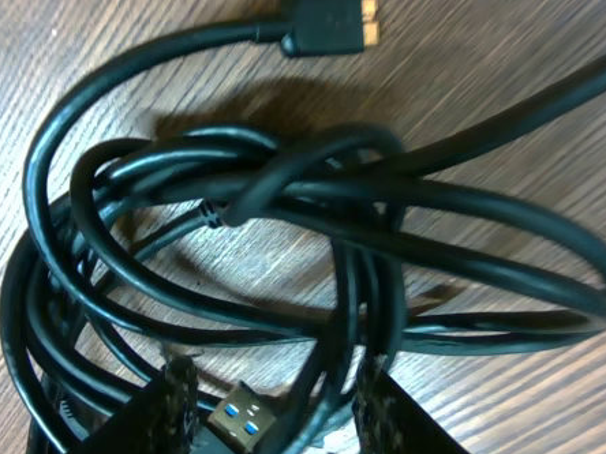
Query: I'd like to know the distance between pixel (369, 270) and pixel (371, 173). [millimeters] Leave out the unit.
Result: 29
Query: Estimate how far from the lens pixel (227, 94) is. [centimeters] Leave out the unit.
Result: 12.6
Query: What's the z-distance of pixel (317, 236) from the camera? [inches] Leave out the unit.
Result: 5.5
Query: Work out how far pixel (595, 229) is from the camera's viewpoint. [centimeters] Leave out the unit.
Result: 13.1
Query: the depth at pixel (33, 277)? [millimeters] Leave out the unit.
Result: 122
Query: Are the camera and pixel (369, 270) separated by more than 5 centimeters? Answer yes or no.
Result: Yes
